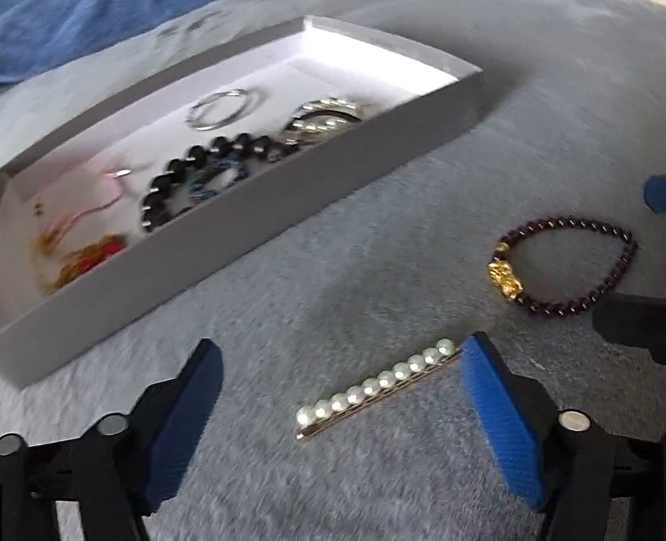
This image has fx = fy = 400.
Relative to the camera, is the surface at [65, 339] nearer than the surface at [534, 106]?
yes
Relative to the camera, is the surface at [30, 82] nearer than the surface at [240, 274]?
no
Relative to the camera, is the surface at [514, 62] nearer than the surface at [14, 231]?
no
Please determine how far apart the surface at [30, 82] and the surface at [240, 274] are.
78.4 centimeters
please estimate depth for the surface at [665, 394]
10.1 centimeters
